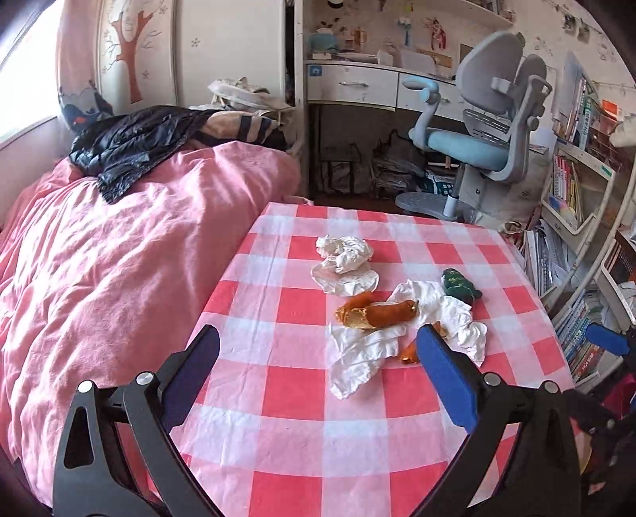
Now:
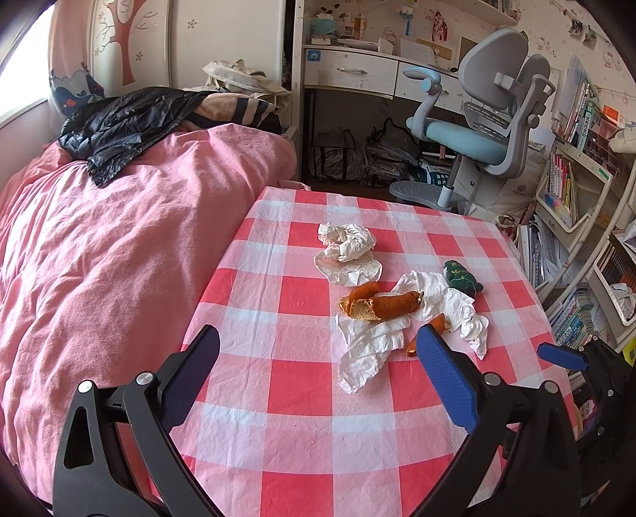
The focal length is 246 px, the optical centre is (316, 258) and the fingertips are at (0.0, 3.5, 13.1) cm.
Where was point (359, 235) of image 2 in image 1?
[356, 246]
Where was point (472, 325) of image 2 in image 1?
[468, 332]
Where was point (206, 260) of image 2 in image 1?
[209, 272]
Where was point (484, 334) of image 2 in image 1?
[482, 340]
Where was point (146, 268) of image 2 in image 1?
[153, 279]
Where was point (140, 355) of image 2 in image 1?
[145, 358]
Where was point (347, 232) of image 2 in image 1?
[344, 244]
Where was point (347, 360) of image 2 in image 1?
[339, 367]
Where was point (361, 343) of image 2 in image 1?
[354, 351]
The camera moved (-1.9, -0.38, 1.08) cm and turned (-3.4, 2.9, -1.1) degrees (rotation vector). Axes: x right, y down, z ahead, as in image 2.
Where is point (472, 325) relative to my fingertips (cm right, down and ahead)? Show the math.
Match in image 1: (468, 332)
Lens distortion: too large to triangulate
Depth ≈ 22.6 cm
Right of the camera ≈ 17.3 cm
Down from the camera ≈ 7.4 cm
Offset = (right, down, depth) − fingertips = (17.3, 7.4, 22.6) − (0.0, 3.5, 13.1) = (17.3, 3.9, 9.5) cm
Between the fingers? no
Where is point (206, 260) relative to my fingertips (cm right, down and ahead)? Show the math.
Match in image 1: (209, 272)
Lens distortion: small
With the camera's turn undone = (209, 272) rotated by (3.4, -2.9, 1.1) degrees = (194, 255)
Disparity in x = 194 − 206 = -12 px
Pixels from centre = 194 − 316 = -122 px
Depth = (focal length × move right − pixels from centre × move ahead) ÷ disparity = (246 × (-1.9) − (-122) × 1.08) ÷ (-12) = (-467.4 − (-131.76)) ÷ (-12) = -335.64 ÷ (-12) = 28.0 cm
Right of the camera ≈ -13.4 cm
Down from the camera ≈ 0.2 cm
Offset = (right, down, depth) − fingertips = (-13.4, 0.2, 28.0) − (0.0, 3.5, 13.1) = (-13.4, -3.3, 14.9) cm
Between the fingers? no
